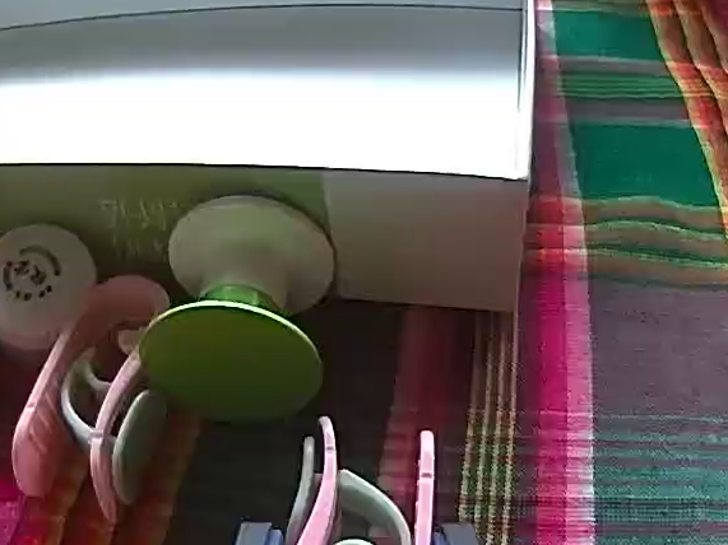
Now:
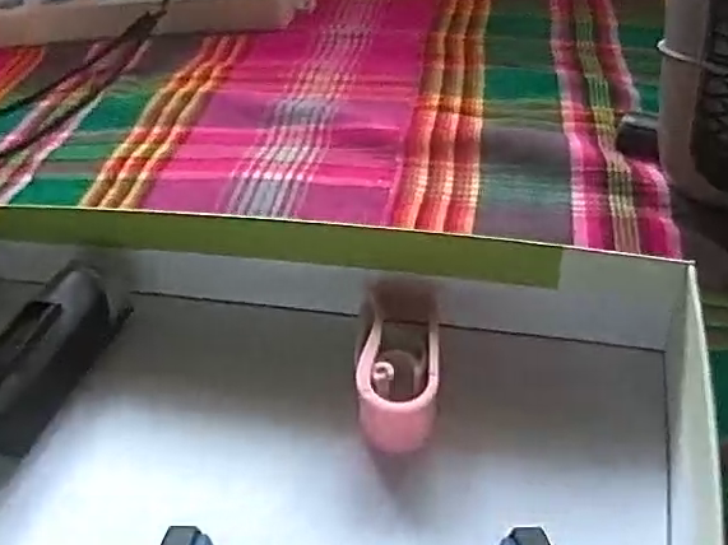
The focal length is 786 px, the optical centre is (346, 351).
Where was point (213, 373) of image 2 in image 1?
[135, 50]
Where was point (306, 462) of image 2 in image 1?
[207, 85]
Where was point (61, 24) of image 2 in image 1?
out of view
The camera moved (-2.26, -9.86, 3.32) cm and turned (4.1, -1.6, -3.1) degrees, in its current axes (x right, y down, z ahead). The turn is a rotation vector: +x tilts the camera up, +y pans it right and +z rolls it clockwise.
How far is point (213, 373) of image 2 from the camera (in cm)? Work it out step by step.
Match in image 1: (135, 50)
Lens distortion: too large to triangulate
Depth by eye ≈ 23.3 cm
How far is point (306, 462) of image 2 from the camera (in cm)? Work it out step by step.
Match in image 1: (207, 85)
Lens distortion: too large to triangulate
Depth by eye ≈ 20.8 cm
